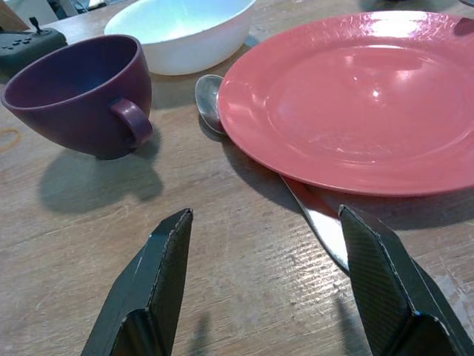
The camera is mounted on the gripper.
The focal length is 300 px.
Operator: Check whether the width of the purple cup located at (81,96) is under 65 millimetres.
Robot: no
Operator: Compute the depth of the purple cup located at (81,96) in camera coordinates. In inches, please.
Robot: roughly 6.9 inches
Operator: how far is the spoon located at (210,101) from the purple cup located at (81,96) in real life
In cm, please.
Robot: roughly 9.5 centimetres
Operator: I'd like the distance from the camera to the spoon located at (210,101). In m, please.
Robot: roughly 0.239 metres
